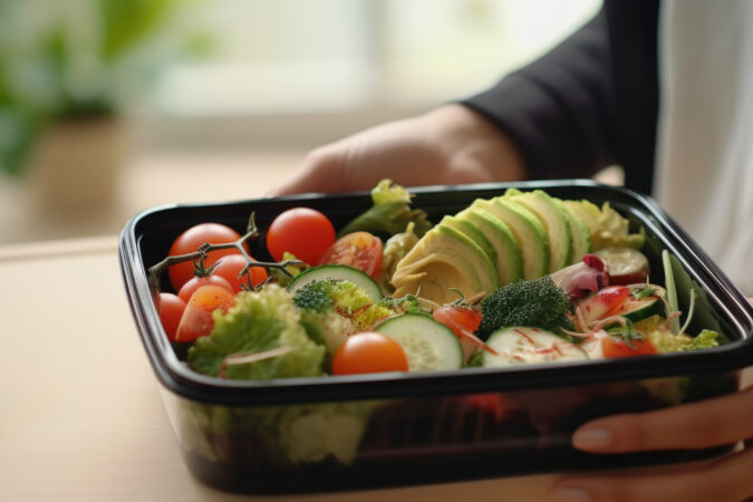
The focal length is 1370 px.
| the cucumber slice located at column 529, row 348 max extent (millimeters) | 36 |
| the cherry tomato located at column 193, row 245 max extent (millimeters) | 32 |
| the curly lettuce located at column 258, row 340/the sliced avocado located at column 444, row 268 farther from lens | sliced avocado |
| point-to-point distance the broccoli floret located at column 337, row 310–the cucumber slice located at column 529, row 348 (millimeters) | 75 |
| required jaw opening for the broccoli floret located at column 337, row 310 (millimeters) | 37 |
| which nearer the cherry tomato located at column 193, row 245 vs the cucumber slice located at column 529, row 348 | cucumber slice |
